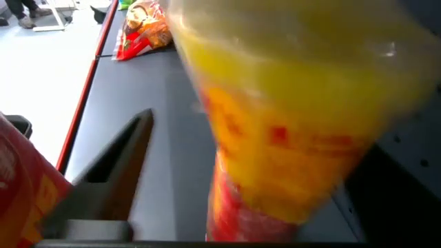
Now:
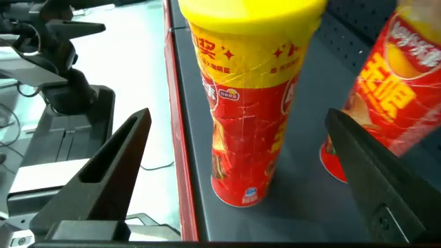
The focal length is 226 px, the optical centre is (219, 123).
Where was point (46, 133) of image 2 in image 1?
out of view
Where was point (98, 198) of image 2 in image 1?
on the gripper
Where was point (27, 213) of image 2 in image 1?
out of view
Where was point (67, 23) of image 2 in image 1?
out of view
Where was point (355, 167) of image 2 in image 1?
on the gripper
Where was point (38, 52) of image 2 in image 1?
out of view
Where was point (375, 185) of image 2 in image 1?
on the gripper
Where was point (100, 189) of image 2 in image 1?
on the gripper
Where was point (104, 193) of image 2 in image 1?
on the gripper
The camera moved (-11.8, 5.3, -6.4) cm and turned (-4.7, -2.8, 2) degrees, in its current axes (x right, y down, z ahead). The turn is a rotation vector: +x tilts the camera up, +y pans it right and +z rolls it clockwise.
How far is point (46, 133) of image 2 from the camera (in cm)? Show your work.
Match in image 1: out of view, so can't triangulate
Estimated depth ≈ 46.0 cm
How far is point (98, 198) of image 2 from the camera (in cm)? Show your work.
Match in image 1: it moves with the camera, so can't triangulate
Estimated depth ≈ 7.3 cm
